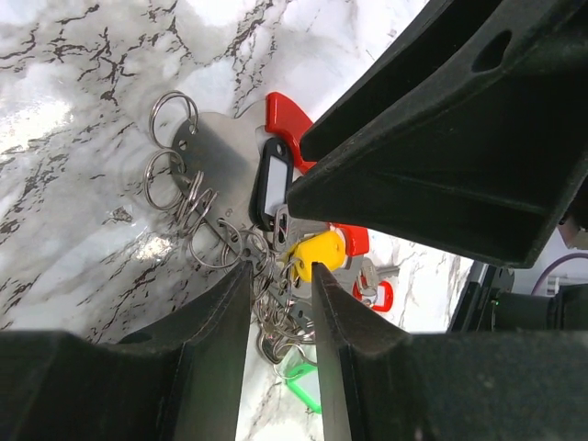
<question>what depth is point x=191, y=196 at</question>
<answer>15.1 centimeters.</answer>
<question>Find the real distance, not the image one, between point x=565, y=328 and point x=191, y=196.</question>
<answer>Around 38.8 centimeters, point to point.</answer>
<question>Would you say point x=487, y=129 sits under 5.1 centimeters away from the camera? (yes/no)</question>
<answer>no</answer>
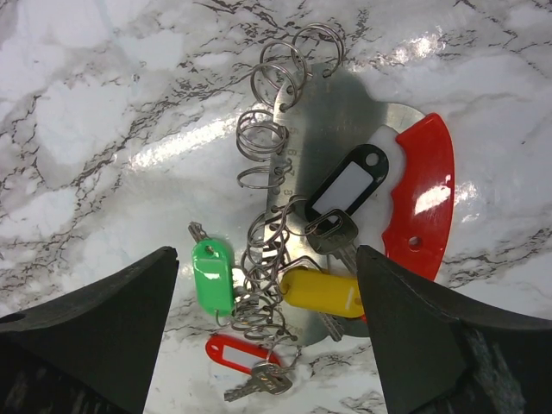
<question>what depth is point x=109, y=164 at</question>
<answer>19.0 centimeters.</answer>
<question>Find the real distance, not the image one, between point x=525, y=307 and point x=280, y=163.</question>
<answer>Around 14.2 centimeters, point to point.</answer>
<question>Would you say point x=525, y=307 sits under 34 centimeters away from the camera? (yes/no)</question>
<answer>yes</answer>
